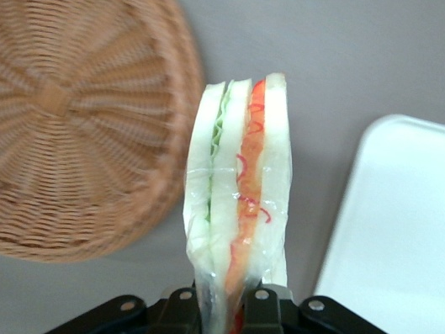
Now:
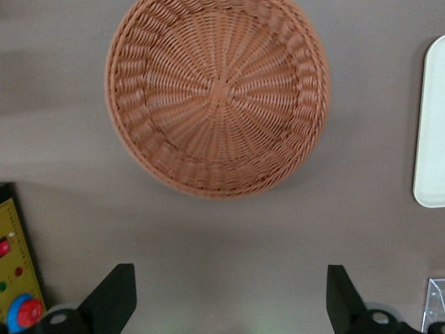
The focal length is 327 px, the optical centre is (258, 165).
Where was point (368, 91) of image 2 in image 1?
hidden
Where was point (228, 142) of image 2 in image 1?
[51, 173]
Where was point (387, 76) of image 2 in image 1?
[304, 151]
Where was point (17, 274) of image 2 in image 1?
out of view
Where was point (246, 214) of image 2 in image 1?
[64, 283]
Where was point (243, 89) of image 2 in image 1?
[88, 104]
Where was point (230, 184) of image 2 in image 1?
[25, 237]
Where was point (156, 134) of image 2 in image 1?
out of view
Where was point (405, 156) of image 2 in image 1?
[305, 268]
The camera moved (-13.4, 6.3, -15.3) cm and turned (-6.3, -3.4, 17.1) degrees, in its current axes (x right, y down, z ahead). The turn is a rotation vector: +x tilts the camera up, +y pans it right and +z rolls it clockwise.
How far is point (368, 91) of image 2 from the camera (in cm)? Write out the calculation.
In image 1: hidden, so can't triangulate
Depth ≈ 47.7 cm
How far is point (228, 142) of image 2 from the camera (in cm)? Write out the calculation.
In image 1: (51, 173)
Lens distortion: small
Without the rotation = (51, 173) rotated by (6.3, 3.4, -17.1) degrees = (84, 193)
Parallax in x = 84 - 228 = -144 px
Pixels from centre = 84 - 258 = -174 px
Depth = (focal length · move right - pixels from centre · move ahead) / parallax = (327 · (-13.4) - (-174) · (-15.3)) / (-144) = (-4381.8 - 2662.2) / (-144) = -7044 / (-144) = 48.9 cm
